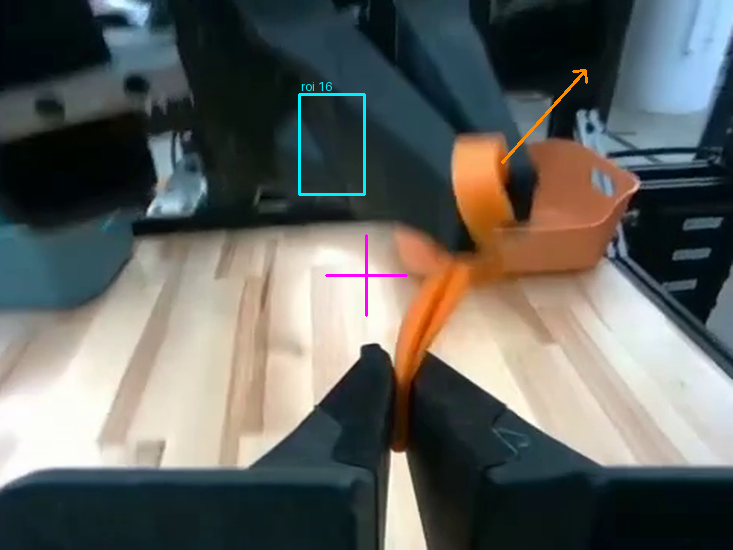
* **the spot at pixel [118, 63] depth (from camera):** 0.120 m
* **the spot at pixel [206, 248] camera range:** 0.489 m
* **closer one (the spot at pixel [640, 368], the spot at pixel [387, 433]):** the spot at pixel [387, 433]
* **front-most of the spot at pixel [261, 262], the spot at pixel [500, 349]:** the spot at pixel [500, 349]
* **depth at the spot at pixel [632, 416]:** 0.302 m
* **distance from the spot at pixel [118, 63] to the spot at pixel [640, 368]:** 0.348 m
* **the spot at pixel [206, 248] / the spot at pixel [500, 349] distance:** 0.298 m
